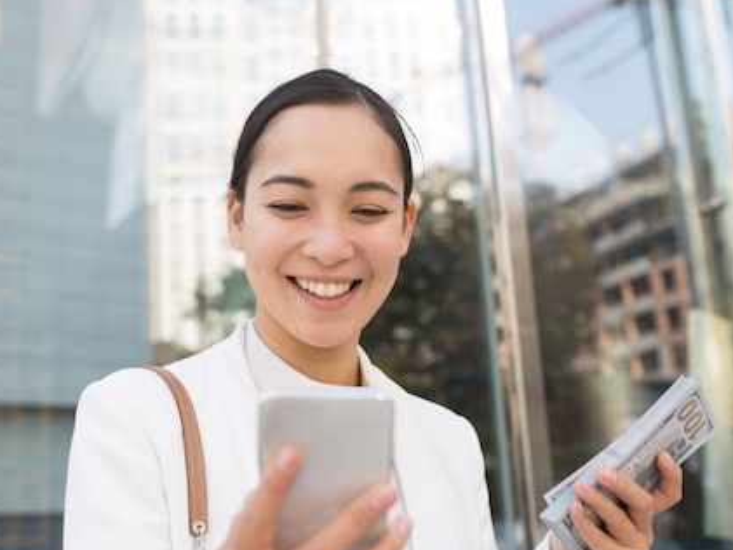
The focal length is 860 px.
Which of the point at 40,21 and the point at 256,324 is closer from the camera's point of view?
the point at 256,324

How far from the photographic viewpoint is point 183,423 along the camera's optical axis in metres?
1.12

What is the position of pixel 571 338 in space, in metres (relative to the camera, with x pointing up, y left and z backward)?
(-0.32, -1.03, -4.35)

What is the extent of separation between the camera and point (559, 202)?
14.8 feet

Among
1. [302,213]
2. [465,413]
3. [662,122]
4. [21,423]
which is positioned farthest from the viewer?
[662,122]

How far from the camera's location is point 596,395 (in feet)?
14.2

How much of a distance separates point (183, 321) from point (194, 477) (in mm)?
2534

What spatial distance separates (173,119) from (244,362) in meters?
2.70

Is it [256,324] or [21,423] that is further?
[21,423]

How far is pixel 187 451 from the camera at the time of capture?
3.60ft

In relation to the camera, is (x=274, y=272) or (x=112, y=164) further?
(x=112, y=164)

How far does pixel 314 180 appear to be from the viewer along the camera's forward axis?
3.76 feet

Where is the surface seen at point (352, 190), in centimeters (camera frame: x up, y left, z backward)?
(11, 2, -117)

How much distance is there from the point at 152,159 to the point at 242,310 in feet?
2.54

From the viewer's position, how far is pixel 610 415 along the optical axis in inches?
170

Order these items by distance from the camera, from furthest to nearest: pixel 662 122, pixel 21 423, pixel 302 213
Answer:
1. pixel 662 122
2. pixel 21 423
3. pixel 302 213

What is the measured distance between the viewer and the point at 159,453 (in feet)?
3.54

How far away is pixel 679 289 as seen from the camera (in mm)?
4522

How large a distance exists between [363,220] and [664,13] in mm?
4169

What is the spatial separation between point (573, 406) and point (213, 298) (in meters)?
1.83

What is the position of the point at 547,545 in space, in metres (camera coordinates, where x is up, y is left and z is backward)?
(-0.40, -0.27, -1.27)

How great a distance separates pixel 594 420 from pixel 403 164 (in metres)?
3.25

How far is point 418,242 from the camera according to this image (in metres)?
4.11
